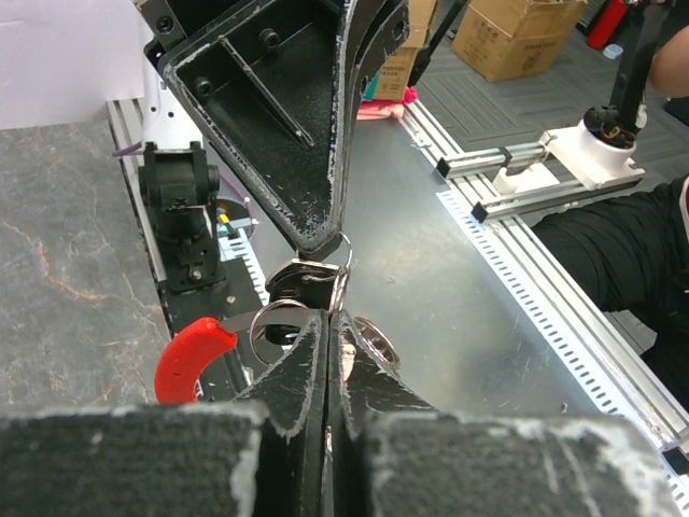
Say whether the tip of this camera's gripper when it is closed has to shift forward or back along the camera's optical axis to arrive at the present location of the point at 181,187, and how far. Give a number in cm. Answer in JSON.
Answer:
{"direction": "forward", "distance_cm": 36.5}

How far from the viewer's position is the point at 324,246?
146 millimetres

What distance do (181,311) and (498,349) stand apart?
411 mm

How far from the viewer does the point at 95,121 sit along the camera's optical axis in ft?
2.381

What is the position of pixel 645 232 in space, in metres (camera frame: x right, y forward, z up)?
(0.532, 0.828, 0.046)

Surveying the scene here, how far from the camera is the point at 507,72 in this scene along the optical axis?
9.509 feet

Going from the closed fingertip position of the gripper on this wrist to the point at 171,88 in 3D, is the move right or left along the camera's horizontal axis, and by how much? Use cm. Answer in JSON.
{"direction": "left", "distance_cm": 5.5}

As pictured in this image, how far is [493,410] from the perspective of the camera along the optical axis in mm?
563

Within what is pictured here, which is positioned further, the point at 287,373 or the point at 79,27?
the point at 79,27

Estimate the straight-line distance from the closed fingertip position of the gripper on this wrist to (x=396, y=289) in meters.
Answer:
0.504

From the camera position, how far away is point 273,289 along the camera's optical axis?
15.5 centimetres

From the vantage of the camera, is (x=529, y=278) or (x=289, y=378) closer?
(x=289, y=378)

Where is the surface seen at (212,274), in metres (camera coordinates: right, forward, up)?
(-0.167, 0.583, -0.020)

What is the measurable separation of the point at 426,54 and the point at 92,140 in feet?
3.464

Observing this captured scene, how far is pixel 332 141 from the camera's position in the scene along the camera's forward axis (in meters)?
0.154

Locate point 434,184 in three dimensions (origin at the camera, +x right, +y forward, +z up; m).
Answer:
(0.155, 0.810, 0.128)

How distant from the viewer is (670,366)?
86.0 cm

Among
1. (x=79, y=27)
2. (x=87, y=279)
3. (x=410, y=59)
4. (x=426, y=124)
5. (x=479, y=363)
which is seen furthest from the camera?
(x=426, y=124)

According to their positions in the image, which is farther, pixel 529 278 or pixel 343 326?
pixel 529 278

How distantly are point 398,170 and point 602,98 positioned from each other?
2.899 metres

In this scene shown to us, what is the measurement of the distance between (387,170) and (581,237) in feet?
1.152

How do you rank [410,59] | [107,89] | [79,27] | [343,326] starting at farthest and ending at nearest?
[410,59]
[107,89]
[79,27]
[343,326]

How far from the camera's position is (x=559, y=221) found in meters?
0.823

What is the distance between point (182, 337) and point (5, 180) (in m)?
0.616

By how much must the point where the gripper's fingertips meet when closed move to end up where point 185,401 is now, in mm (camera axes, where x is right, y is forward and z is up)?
(-60, 40, -40)

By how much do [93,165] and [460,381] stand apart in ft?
1.948

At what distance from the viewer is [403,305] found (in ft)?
2.069
